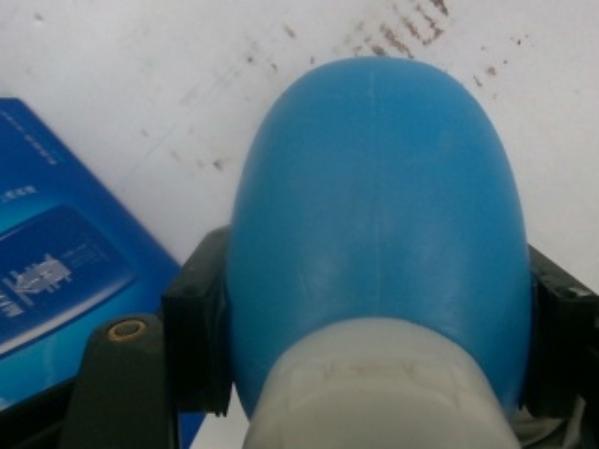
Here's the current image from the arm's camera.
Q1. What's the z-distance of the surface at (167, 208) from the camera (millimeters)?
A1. 314mm

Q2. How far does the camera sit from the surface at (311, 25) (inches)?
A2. 10.3in

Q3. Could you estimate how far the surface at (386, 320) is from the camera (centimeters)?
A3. 6.6cm

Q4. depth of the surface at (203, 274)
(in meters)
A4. 0.083m

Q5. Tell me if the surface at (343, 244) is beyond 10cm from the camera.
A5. No

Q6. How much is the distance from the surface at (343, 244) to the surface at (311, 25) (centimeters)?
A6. 23.2cm

